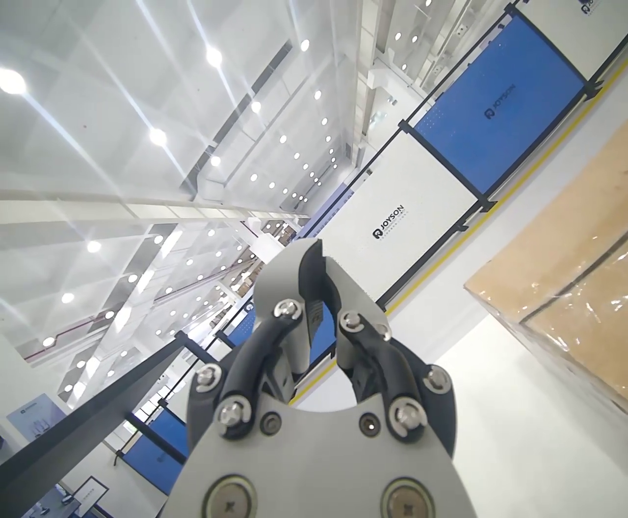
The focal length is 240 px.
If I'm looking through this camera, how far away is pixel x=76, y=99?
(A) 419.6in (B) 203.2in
B
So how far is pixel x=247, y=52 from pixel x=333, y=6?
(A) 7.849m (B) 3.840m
B
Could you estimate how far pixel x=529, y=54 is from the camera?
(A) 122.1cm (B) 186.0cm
B
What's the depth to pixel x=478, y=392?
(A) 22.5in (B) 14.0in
B
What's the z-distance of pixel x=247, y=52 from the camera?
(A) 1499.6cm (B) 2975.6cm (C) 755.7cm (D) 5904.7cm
C
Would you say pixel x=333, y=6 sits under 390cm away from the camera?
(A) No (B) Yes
A
